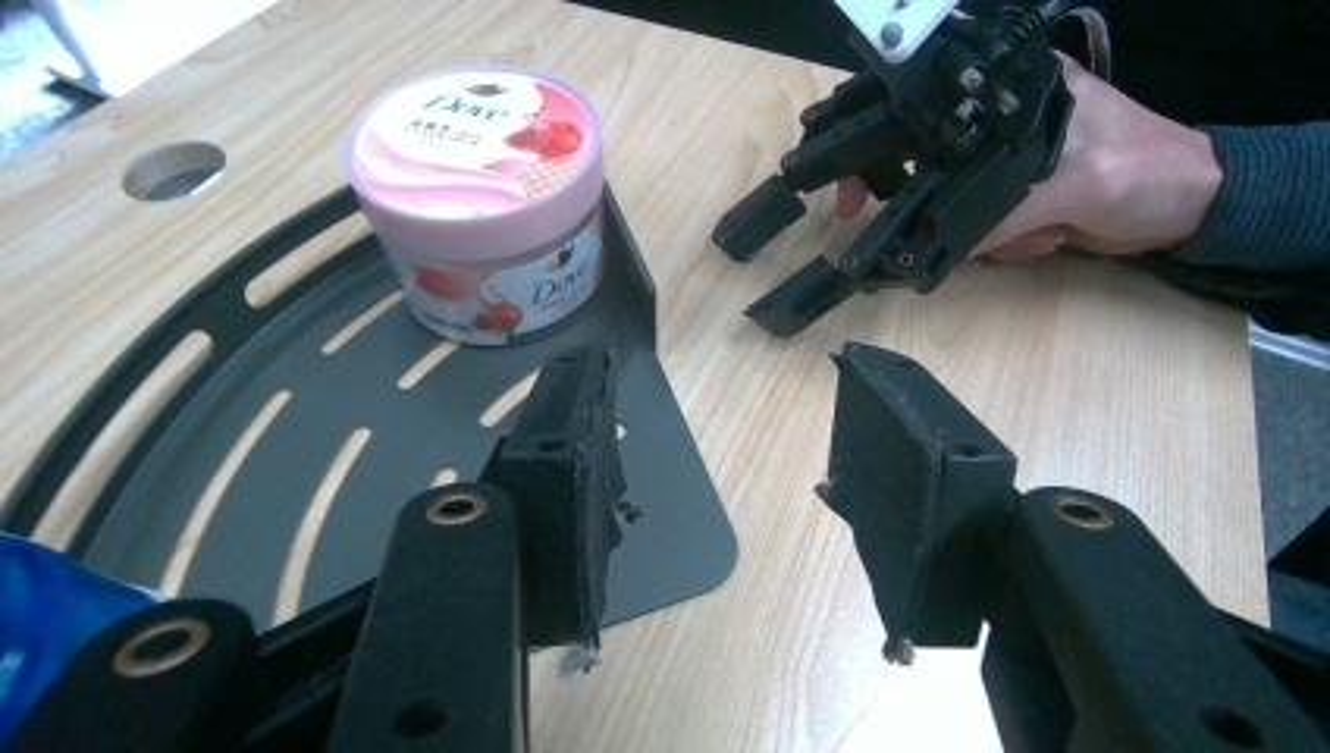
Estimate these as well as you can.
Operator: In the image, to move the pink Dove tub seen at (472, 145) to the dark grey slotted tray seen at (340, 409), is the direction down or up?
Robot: down
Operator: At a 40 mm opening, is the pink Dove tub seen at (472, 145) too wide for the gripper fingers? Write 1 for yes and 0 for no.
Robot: 1
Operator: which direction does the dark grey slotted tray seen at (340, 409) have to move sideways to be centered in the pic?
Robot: right
